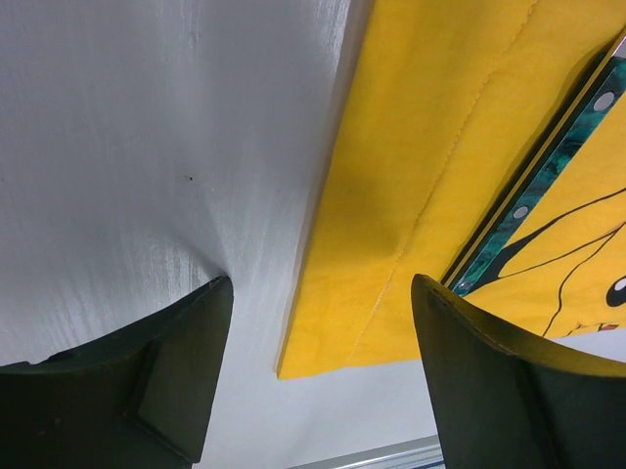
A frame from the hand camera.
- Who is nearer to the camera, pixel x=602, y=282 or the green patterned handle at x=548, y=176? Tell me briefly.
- The green patterned handle at x=548, y=176 is nearer.
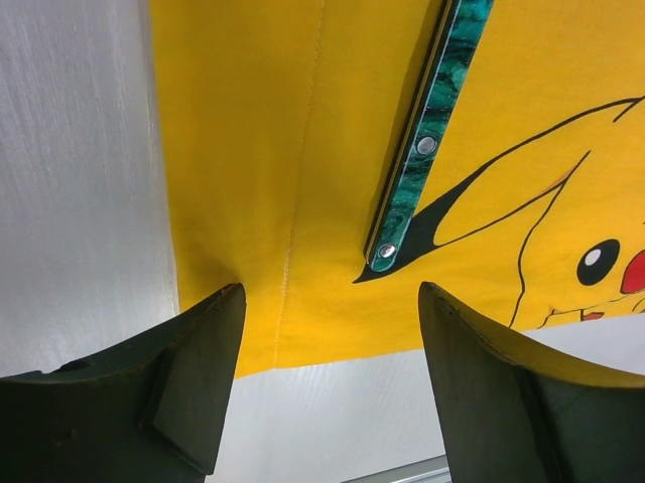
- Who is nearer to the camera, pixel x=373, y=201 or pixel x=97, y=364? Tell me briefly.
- Pixel x=97, y=364 is nearer.
